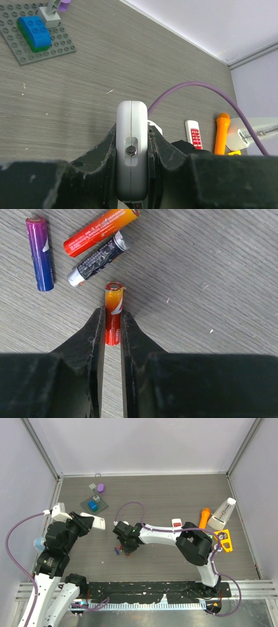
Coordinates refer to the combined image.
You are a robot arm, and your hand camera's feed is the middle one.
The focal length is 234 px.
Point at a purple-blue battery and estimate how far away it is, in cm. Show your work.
Location: (40, 253)
Endpoints: (35, 216), (48, 291)
Apparent span = √((48 - 35)² + (291 - 216)²) = 76 px
Physical span ≈ 4.4 cm
Depth = focal length · physical span / apparent span = 234 · 4.4 / 76 = 13.5 cm
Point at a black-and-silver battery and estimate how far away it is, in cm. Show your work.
Location: (98, 259)
Endpoints: (91, 252), (103, 268)
Apparent span = √((103 - 91)² + (268 - 252)²) = 20 px
Physical span ≈ 1.1 cm
Depth = focal length · physical span / apparent span = 234 · 1.1 / 20 = 12.9 cm
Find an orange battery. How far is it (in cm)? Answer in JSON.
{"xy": [112, 300], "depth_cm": 13.8}
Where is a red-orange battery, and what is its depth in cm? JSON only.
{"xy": [101, 228], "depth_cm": 11.5}
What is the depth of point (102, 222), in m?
0.115
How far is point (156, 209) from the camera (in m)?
0.115
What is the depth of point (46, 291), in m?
0.143
